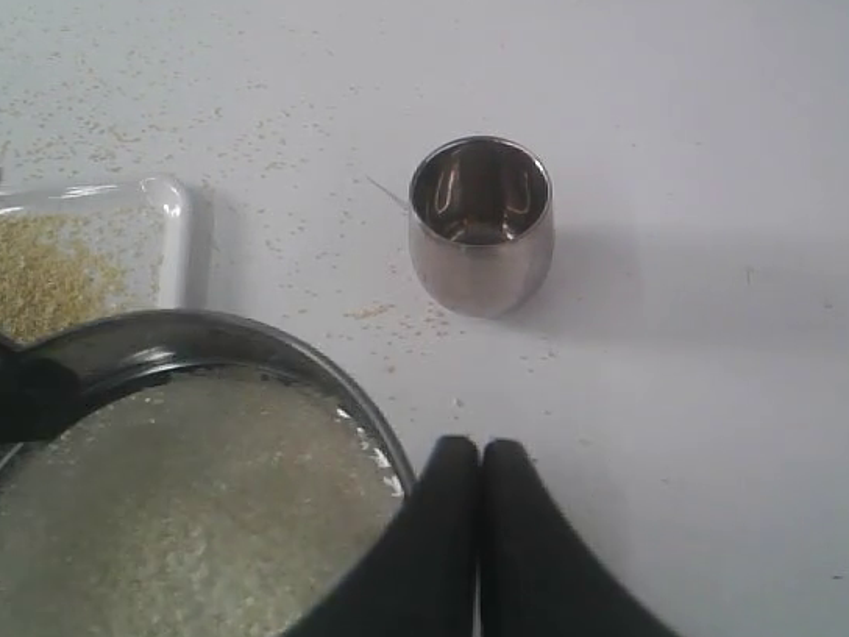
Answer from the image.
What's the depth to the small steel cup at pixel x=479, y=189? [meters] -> about 0.403 m
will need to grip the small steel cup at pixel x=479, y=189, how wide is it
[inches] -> about 2.7 in
